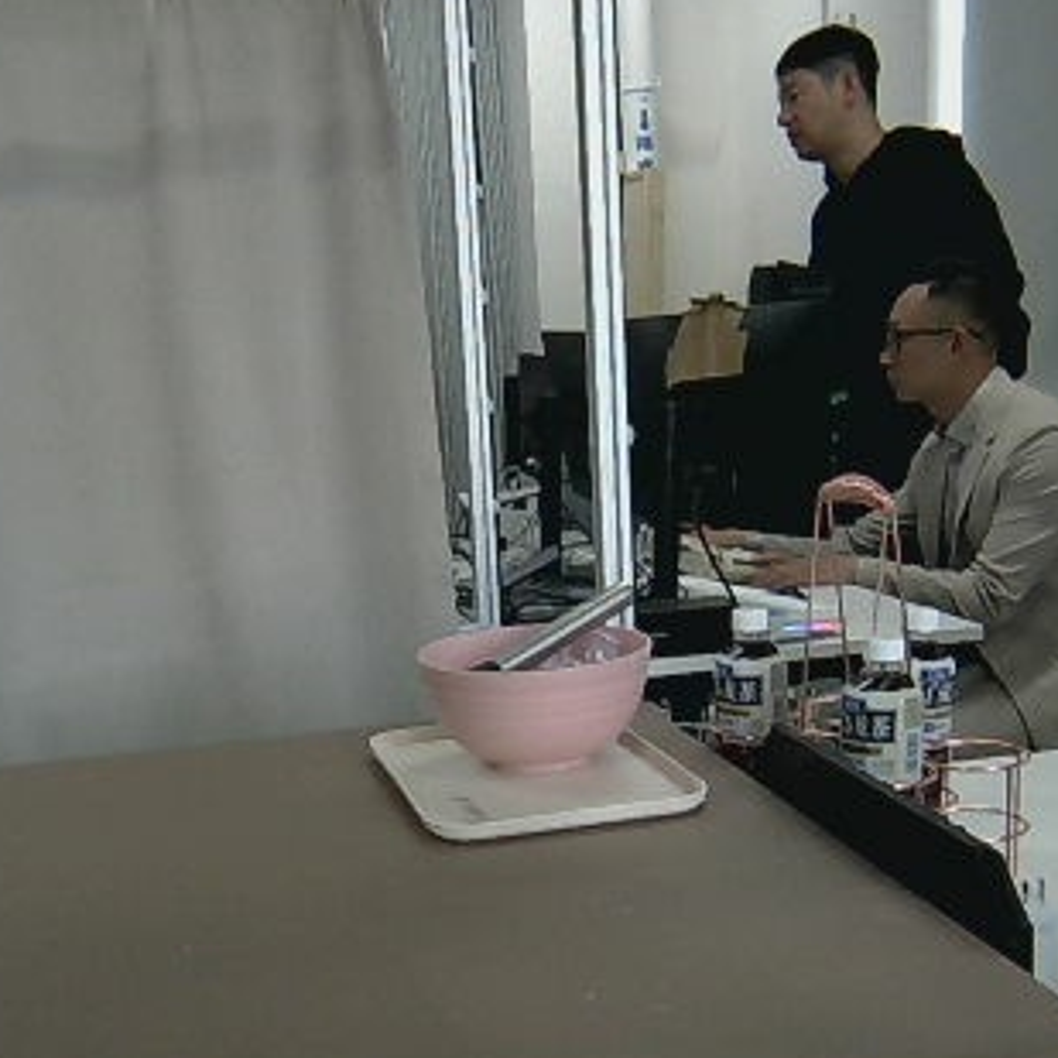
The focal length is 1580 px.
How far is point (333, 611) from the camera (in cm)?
206.2
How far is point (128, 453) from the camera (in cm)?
198.5
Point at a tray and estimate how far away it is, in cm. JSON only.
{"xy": [460, 796], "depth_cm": 124.5}
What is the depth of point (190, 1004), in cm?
90.1
